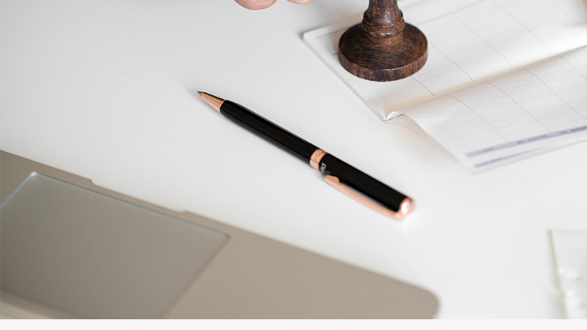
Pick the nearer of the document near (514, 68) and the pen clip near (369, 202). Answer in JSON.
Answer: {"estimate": "pen clip"}
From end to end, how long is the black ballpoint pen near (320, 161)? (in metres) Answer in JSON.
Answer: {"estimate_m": 0.120}
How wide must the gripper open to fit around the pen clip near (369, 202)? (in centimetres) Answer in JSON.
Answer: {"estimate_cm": 0.4}
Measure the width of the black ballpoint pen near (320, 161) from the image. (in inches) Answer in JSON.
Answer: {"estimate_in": 0.4}
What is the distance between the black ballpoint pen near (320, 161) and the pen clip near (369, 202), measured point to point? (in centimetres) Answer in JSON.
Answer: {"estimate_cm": 3.3}
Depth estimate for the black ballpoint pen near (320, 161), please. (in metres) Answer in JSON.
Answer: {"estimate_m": 0.539}
